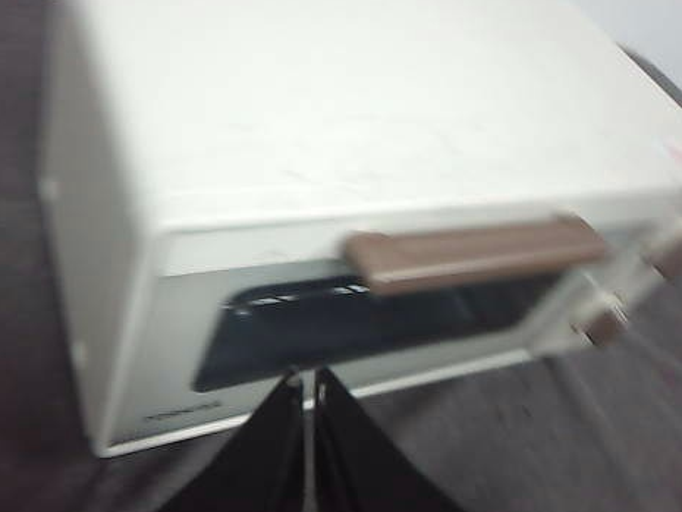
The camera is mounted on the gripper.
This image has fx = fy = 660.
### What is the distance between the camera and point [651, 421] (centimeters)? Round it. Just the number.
54

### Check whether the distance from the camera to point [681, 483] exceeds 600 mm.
Nope.

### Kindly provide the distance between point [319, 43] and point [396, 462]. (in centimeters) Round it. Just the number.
28

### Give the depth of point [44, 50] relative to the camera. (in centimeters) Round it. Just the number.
59

